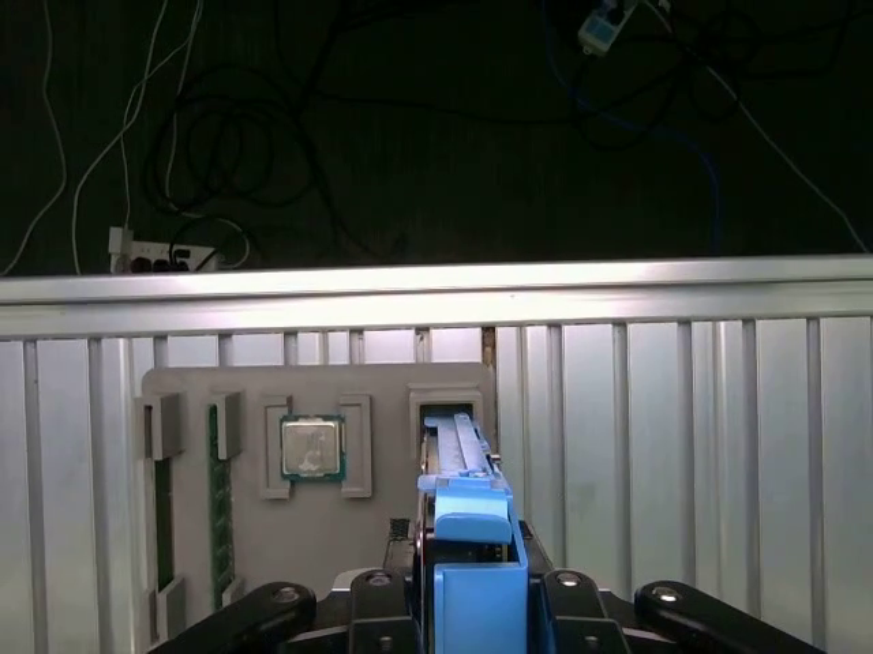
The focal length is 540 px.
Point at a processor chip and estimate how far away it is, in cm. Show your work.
Position in the image: (310, 436)
Edge pixels: (312, 416), (312, 478)
Size in the image = 478 − 416 = 62 px
Actual size ≈ 3.6 cm
Depth = focal length × actual size / size in the image = 540 × 3.6 / 62 = 31.4 cm
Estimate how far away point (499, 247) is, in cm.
114.3
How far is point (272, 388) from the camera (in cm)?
31.5
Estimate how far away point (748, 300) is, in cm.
32.5
